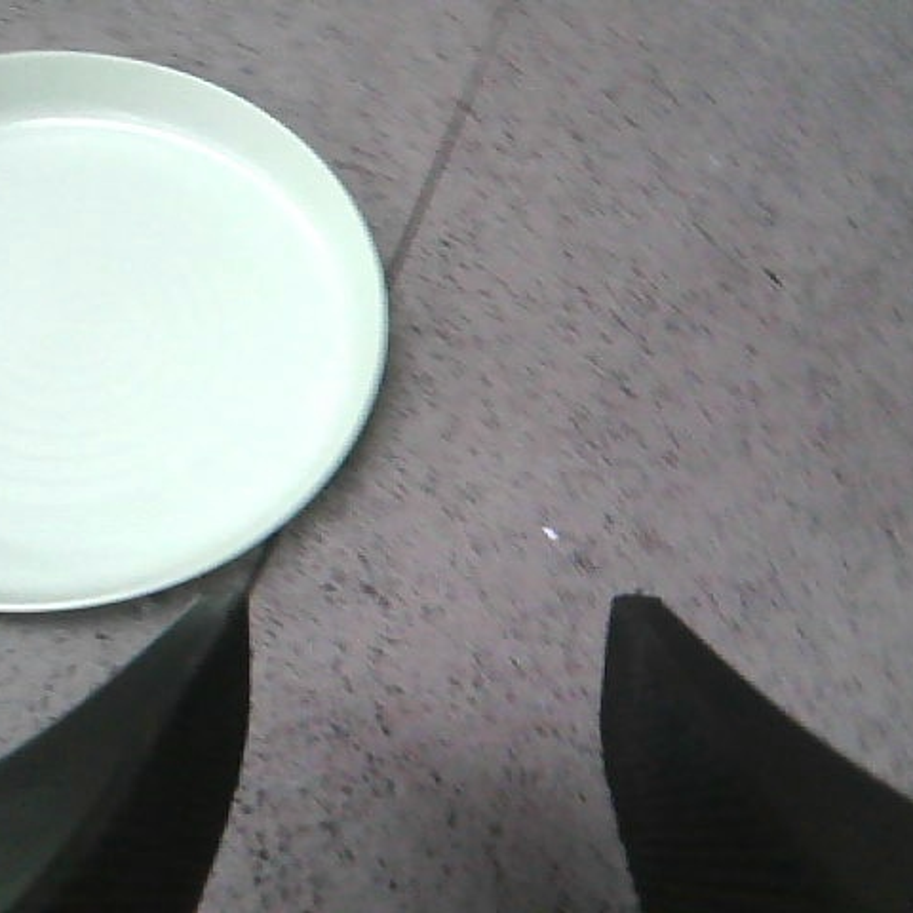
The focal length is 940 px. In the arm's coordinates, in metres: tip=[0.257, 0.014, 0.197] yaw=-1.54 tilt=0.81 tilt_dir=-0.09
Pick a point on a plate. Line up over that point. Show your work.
Plate: pixel (77, 324)
Spot straight below the gripper: (352, 753)
Offset right in the image ≈ -0.085 m
Offset up in the image ≈ 0.118 m
Image right, in the arm's axes = (cos(yaw), sin(yaw)) = (cos(-1.54), sin(-1.54)) = (0.031, -1.000)
Image up, in the arm's axes = (-sin(yaw), cos(yaw)) = (1.000, 0.031)
Move = offset right × image right + offset up × image up = -0.085 × (0.031, -1.000) + 0.118 × (1.000, 0.031) = (0.115, 0.089) m
New position = tip + move = (0.257, 0.014) + (0.115, 0.089) = (0.372, 0.103) m
Length of the move = √(0.115² + 0.089²) = 0.145 m
Already lined up (within 0.02 m)? 0.145 ≥ 0.02, so no
